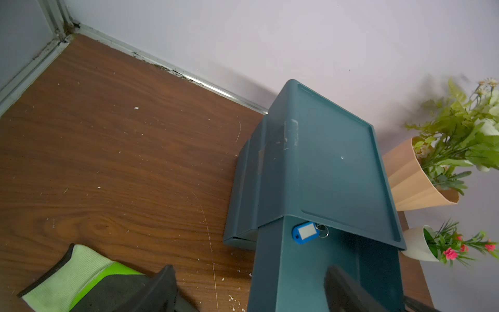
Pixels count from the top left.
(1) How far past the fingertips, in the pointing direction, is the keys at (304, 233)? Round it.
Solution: 12 centimeters along the approach axis.
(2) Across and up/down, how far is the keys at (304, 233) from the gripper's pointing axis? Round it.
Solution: It's 8 centimeters to the right and 10 centimeters down in the gripper's frame.
